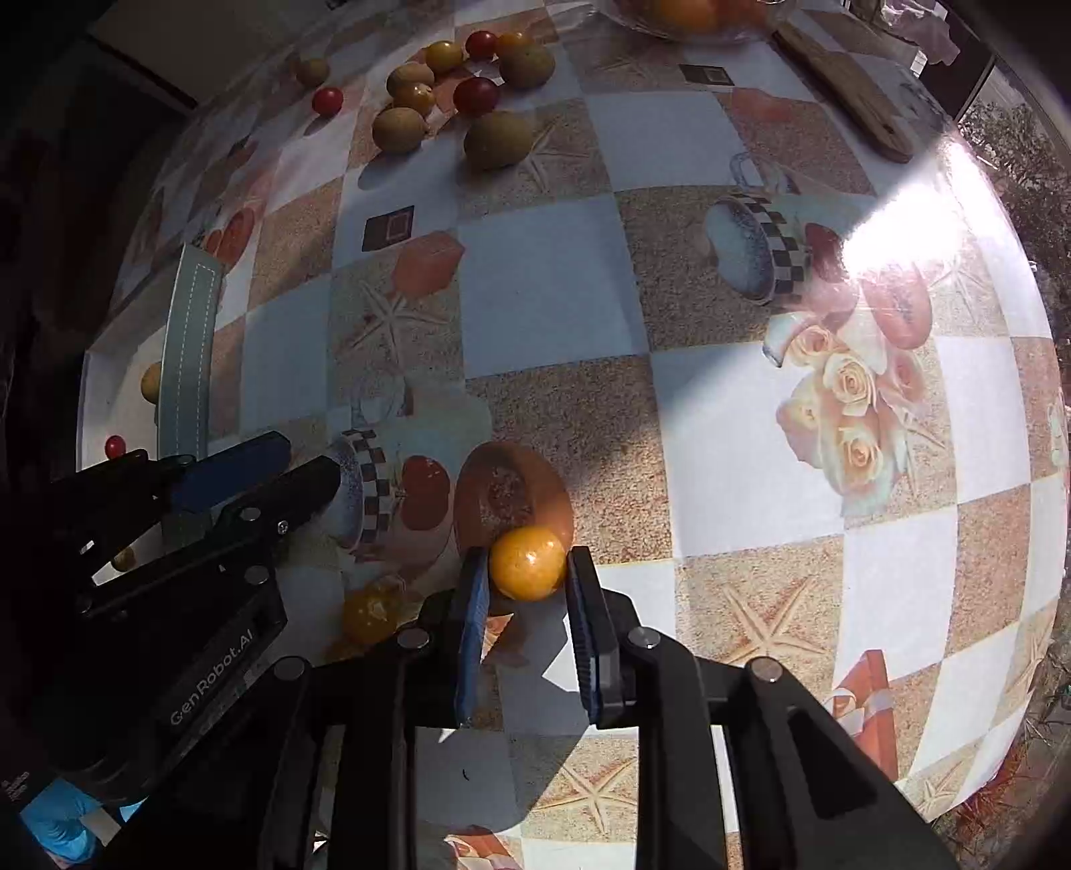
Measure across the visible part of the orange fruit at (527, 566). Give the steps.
Real size ~ 2.2 cm
Edges: (527, 526), (527, 600)
Size in pixels = 600 - 526 = 74 px
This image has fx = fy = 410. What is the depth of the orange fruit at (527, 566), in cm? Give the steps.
Distance from the camera = focal length * real size / size in pixels = 410 * 2.2 / 74 = 12.2 cm
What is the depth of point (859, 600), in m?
0.102
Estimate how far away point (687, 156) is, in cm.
12.3
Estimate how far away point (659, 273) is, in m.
0.125
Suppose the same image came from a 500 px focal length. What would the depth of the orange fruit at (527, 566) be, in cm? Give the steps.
Distance from the camera = focal length * real size / size in pixels = 500 * 2.2 / 74 = 14.9 cm
